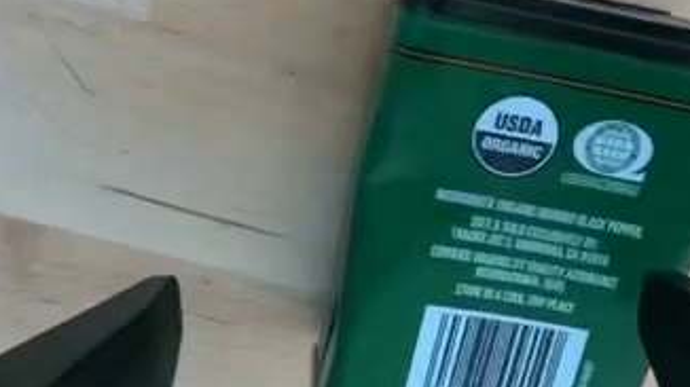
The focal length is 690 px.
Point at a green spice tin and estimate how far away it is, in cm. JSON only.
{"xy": [566, 106], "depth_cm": 10.3}
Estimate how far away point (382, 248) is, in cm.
11.2
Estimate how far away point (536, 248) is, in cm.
11.2
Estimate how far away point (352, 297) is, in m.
0.12
